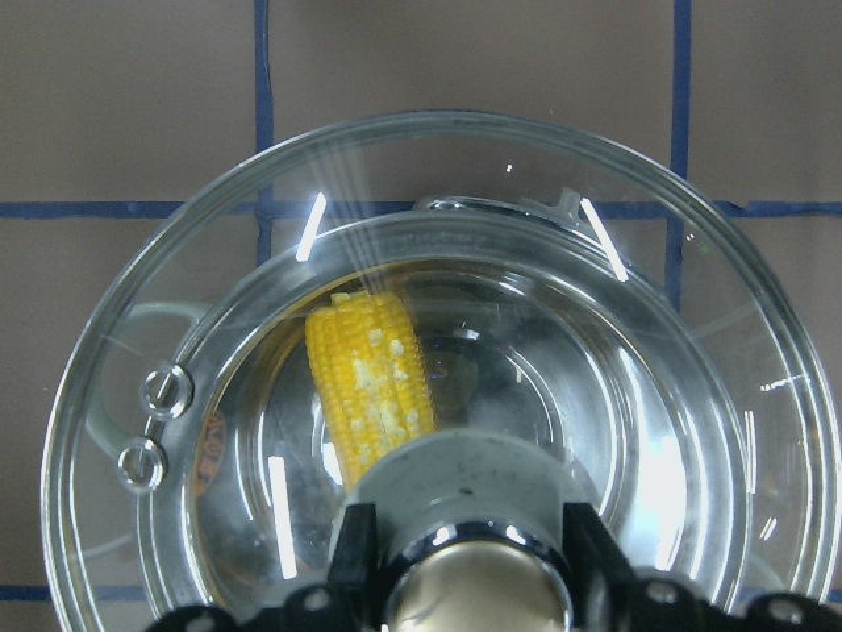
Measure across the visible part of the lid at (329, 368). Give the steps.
Actual span ≈ 23.8 cm
Endpoints: (65, 378), (813, 351)
Span in pixels = √((813 - 65)² + (378 - 351)²) = 748 px
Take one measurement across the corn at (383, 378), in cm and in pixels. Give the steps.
Actual span ≈ 4.8 cm
Endpoints: (320, 397), (422, 367)
Span in pixels = √((422 - 320)² + (397 - 367)²) = 106 px
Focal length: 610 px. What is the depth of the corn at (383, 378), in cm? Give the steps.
Distance from the camera = focal length × actual span / span in pixels = 610 × 4.8 / 106 = 27.6 cm
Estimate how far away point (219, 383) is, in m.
0.225
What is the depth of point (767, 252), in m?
0.357
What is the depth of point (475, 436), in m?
0.159
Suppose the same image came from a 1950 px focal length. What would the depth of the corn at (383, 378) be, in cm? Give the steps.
Distance from the camera = focal length × actual span / span in pixels = 1950 × 4.8 / 106 = 88.3 cm
